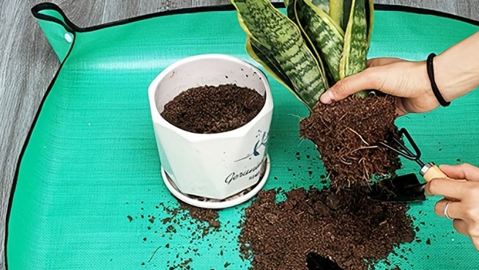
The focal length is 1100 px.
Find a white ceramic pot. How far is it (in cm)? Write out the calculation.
Pixel: (212, 152)
Edges: (201, 55), (222, 208)
Span in pixels = sqrt((222 - 201)^2 + (208 - 55)^2) = 154 px
Actual span ≈ 18.7 cm
Distance from the camera = focal length * actual span / span in pixels = 1100 * 18.7 / 154 = 133.6 cm
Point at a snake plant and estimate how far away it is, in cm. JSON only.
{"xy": [310, 14], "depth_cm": 122.8}
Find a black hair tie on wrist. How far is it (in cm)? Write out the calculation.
Pixel: (433, 81)
Edges: (428, 56), (442, 106)
Span in pixels = sqrt((442 - 428)^2 + (106 - 56)^2) = 52 px
Actual span ≈ 6.0 cm
Distance from the camera = focal length * actual span / span in pixels = 1100 * 6.0 / 52 = 126.9 cm
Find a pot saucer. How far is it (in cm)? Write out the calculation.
Pixel: (216, 202)
Edges: (173, 194), (263, 185)
Span in pixels = sqrt((263 - 173)^2 + (194 - 185)^2) = 90 px
Actual span ≈ 11.3 cm
Distance from the camera = focal length * actual span / span in pixels = 1100 * 11.3 / 90 = 138.1 cm
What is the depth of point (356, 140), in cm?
123.5
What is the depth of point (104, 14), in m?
1.729
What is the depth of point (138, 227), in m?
1.387
